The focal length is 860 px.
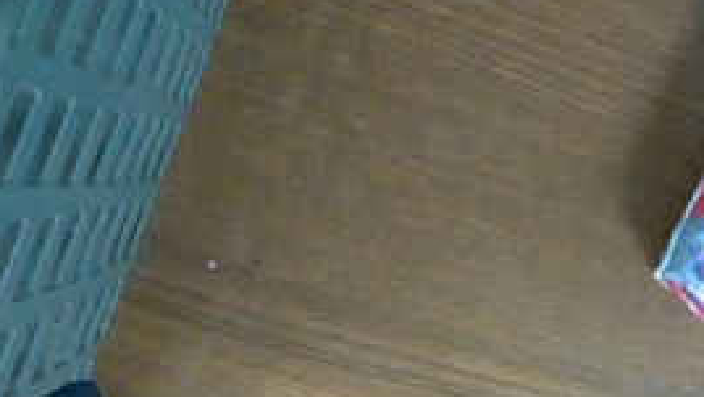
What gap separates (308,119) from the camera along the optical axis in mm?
451

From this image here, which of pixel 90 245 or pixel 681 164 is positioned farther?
pixel 681 164

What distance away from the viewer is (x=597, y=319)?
430mm

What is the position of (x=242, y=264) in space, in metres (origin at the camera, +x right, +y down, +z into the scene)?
(-0.052, 0.032, 0.454)

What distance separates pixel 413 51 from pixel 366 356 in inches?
6.18

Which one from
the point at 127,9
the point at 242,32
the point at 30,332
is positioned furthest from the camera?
the point at 242,32

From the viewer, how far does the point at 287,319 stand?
45.1cm

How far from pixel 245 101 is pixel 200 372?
5.36 inches

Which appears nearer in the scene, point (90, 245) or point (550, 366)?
point (90, 245)

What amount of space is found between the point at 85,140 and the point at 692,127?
293 mm

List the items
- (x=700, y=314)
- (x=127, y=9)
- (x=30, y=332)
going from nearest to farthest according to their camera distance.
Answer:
(x=127, y=9) → (x=30, y=332) → (x=700, y=314)

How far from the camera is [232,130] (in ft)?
1.497

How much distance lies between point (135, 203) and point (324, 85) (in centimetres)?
10.9

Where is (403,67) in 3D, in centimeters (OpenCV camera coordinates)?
(2.7, -6.8, 44.5)

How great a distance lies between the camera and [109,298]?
1.403 feet

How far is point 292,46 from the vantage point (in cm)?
45.3

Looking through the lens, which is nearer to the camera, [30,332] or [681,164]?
[30,332]

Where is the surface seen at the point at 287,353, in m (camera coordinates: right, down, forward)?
(-0.029, 0.077, 0.450)

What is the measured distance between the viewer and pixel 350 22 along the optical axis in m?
0.450

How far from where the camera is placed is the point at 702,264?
0.374 meters

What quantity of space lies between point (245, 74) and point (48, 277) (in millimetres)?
176

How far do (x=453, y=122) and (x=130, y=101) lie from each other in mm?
172

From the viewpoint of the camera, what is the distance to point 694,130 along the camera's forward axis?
42.5 centimetres
